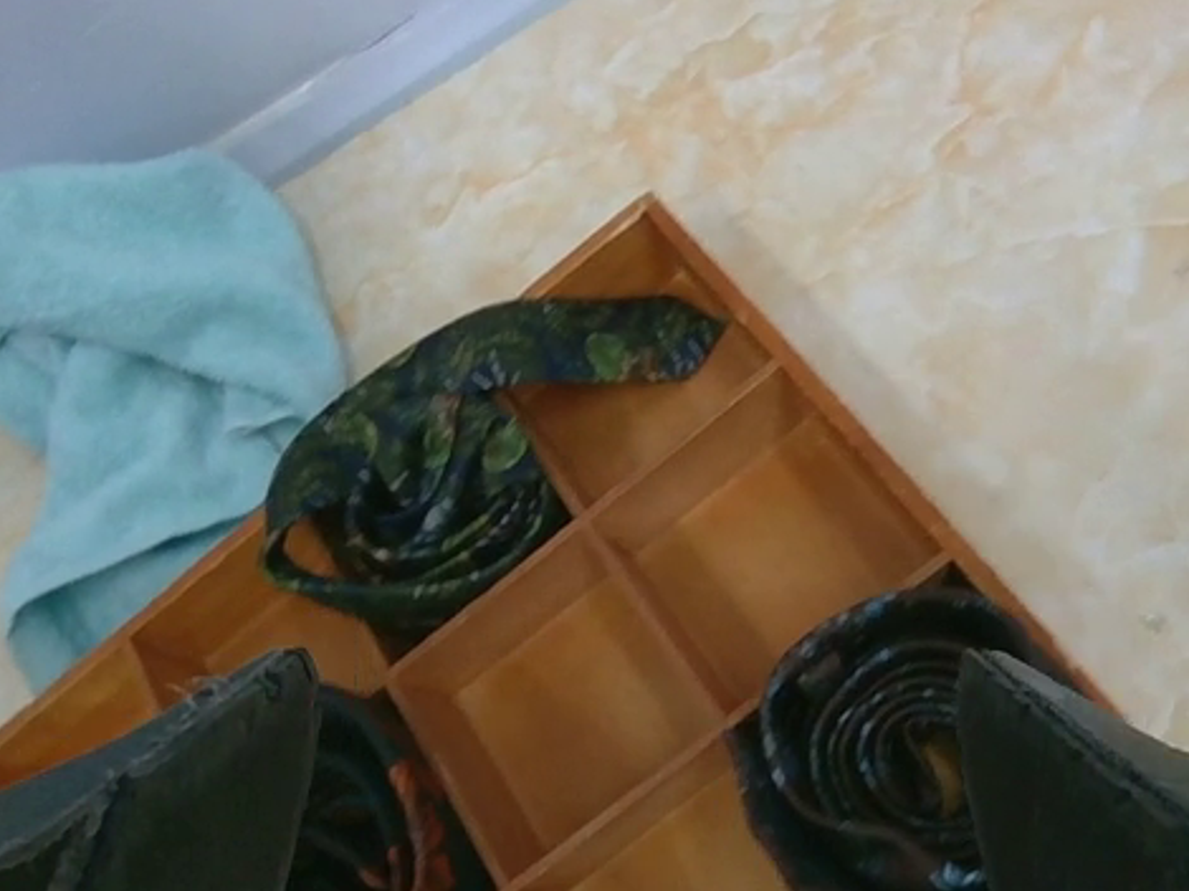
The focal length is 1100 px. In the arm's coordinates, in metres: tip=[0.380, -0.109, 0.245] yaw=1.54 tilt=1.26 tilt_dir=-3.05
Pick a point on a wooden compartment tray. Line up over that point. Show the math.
Wooden compartment tray: pixel (785, 540)
Going straight down, the gripper lands at: (855, 819)
Offset right in the image ≈ -0.027 m
Offset up in the image ≈ 0.102 m
Image right, in the arm's axes = (cos(yaw), sin(yaw)) = (cos(1.54), sin(1.54)) = (0.031, 1.000)
Image up, in the arm's axes = (-sin(yaw), cos(yaw)) = (-1.000, 0.031)
Move = offset right * image right + offset up * image up = -0.027 * (0.031, 1.000) + 0.102 * (-1.000, 0.031) = (-0.103, -0.024) m
Target = tip + move = (0.380, -0.109) + (-0.103, -0.024) = (0.277, -0.133) m
Distance to move = sqrt((-0.103)^2 + (-0.024)^2) = 0.106 m
Lined up before moving (within 0.02 m)? 0.106 >= 0.02, so no
